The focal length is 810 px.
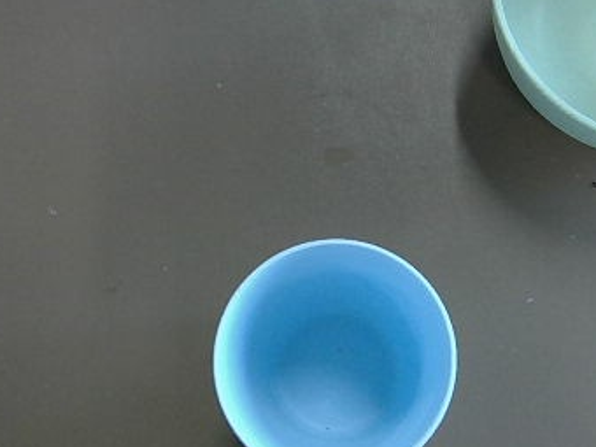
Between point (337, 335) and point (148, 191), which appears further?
point (148, 191)

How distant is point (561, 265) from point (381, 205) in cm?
8.1

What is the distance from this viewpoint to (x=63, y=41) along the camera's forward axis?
0.378m

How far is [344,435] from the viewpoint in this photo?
1.075ft

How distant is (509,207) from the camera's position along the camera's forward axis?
0.350 meters

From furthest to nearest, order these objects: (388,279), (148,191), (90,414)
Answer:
1. (148,191)
2. (90,414)
3. (388,279)

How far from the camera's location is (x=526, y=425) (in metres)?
0.327

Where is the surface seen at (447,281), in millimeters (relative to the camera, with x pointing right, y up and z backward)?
(64, -25, -343)

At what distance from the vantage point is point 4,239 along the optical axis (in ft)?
1.169

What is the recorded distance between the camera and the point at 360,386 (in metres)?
0.333

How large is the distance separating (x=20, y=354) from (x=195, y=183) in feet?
0.342

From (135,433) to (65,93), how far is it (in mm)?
155

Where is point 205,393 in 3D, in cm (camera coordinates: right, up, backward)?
(-3.8, -7.1, -33.7)

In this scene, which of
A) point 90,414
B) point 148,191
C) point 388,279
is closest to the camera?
point 388,279

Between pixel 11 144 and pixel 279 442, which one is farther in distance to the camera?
pixel 11 144

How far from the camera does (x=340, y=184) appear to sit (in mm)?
356

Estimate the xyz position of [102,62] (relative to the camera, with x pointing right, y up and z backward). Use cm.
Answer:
(-8.9, 7.3, -37.5)

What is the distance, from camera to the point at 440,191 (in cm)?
35.3

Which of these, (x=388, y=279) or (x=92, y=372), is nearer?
(x=388, y=279)

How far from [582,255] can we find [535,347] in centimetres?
4.5

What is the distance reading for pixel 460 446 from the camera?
0.327 m

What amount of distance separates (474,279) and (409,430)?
9.6 centimetres
